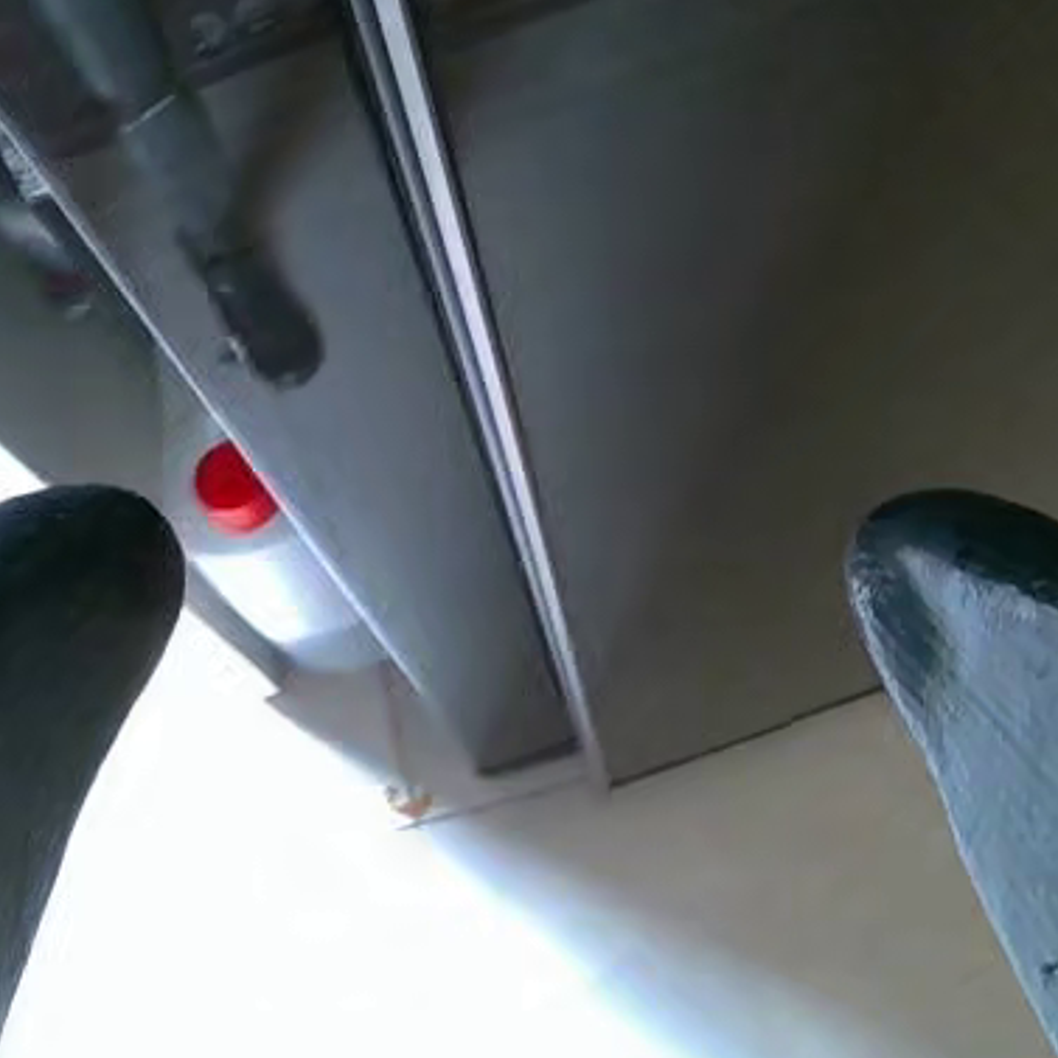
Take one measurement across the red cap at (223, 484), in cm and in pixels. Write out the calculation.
Actual size ≈ 4.9 cm
Edge pixels: (202, 458), (258, 529)
Size in the image = √((258 - 202)² + (529 - 458)²) = 90 px
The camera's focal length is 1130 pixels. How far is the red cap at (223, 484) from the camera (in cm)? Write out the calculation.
Depth = focal length · actual size / size in the image = 1130 · 4.9 / 90 = 61.5 cm
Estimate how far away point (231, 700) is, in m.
0.822
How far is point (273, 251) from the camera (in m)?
0.228
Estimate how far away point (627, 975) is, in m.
0.698
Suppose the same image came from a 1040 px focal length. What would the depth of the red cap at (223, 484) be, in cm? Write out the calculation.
Depth = focal length · actual size / size in the image = 1040 · 4.9 / 90 = 56.6 cm
